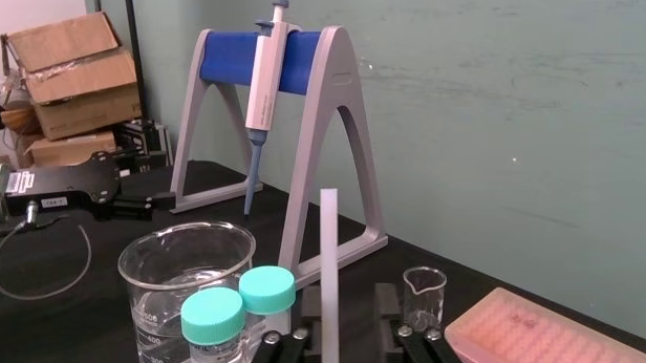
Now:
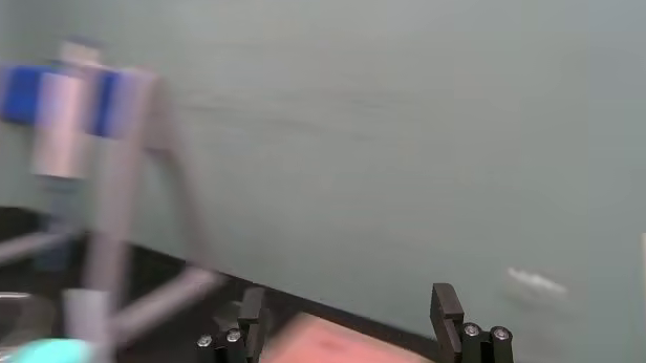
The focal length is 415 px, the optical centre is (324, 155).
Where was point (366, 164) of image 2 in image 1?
[551, 136]
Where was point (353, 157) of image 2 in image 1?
[536, 128]
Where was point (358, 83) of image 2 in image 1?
[547, 43]
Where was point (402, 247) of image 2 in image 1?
[591, 233]
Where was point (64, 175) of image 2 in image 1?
[260, 127]
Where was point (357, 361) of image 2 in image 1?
[560, 343]
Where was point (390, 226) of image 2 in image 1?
[577, 208]
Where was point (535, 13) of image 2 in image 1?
out of view
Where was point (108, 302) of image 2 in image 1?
[294, 247]
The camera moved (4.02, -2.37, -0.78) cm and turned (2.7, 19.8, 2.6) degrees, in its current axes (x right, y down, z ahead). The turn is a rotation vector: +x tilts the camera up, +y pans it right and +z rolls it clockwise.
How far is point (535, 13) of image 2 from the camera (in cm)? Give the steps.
Match in image 1: out of view, so can't triangulate
Depth ≈ 55.8 cm
